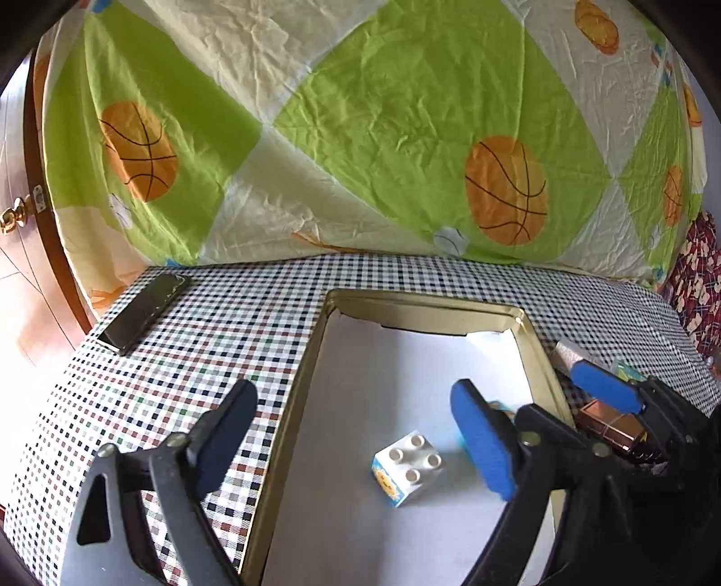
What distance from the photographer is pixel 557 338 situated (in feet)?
0.896

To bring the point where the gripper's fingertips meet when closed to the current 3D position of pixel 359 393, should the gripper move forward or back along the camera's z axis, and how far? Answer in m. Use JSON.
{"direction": "forward", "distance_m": 0.081}

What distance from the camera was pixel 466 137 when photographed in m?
0.264

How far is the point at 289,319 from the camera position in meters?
0.295

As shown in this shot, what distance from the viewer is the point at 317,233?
0.370 m

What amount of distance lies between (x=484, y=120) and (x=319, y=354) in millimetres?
325

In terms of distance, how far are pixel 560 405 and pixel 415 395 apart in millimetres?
119

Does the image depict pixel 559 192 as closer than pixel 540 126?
No

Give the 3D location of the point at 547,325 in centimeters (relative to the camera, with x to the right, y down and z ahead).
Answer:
(25.3, 2.2, 29.3)

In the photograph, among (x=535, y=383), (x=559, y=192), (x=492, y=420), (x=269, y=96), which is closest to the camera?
(x=492, y=420)

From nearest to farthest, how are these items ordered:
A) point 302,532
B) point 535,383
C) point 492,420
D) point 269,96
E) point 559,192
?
point 492,420, point 302,532, point 535,383, point 269,96, point 559,192

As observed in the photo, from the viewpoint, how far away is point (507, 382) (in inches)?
8.59

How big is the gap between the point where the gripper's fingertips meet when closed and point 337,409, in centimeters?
8.0

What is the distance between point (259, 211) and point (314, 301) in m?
0.145

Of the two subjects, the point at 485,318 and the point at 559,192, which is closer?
the point at 485,318

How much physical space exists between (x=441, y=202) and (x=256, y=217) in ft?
0.802

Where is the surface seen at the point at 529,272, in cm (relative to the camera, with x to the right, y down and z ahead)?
(30.1, -6.0, 39.7)

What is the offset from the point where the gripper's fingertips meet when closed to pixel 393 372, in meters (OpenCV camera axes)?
(0.036, 0.020, 0.102)

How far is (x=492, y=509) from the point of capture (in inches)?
5.17

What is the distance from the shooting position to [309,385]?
20.9 centimetres

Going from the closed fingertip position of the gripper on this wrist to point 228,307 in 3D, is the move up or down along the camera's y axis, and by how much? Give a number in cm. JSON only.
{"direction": "up", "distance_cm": 3.6}

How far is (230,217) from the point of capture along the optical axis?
33.2 centimetres

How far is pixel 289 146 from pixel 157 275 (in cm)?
29.2

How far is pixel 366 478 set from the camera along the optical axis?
0.157 m

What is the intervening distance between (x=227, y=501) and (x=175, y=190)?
360 millimetres

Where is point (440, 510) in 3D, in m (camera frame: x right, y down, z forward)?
(0.057, 0.131, 0.136)

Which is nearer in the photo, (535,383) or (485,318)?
(535,383)
